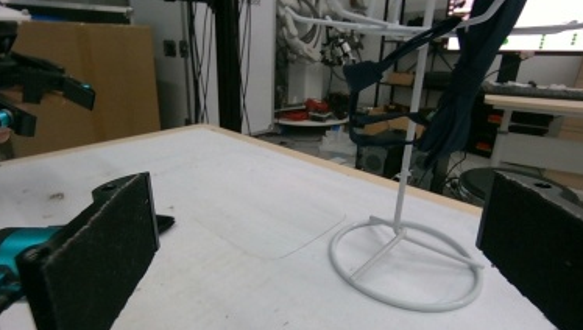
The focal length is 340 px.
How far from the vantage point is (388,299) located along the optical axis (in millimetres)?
269

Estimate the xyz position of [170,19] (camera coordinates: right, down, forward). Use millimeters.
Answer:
(-799, -962, 2217)

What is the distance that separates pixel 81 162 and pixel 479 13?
574 millimetres

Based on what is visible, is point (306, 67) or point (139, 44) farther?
point (306, 67)

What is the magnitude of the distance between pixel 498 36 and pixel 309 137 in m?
2.870

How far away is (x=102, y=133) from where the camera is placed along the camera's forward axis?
1.906m

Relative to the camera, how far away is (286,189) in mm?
469

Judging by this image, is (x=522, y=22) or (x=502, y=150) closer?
(x=522, y=22)

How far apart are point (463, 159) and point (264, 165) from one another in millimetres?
2491

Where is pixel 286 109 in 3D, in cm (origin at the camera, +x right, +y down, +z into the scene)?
(-5.3, -51.3, 315.9)

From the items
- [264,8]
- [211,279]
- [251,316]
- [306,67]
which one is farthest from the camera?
[306,67]

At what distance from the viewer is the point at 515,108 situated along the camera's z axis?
1228mm

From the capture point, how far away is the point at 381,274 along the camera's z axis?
0.992 feet

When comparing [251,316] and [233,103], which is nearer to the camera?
[251,316]

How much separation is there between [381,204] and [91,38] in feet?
6.248

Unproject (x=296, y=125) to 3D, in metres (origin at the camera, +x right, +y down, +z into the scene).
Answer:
(0.048, -0.372, 3.193)

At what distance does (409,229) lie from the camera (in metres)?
0.377

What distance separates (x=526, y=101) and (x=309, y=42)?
80.89 inches

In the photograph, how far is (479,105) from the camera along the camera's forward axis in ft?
7.918

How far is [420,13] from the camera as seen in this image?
118.57 inches

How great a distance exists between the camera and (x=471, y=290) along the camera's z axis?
0.287 m

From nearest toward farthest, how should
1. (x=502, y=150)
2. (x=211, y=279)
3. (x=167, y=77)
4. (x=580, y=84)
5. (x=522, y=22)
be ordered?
(x=211, y=279) < (x=522, y=22) < (x=502, y=150) < (x=580, y=84) < (x=167, y=77)

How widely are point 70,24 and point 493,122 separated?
104.91 inches
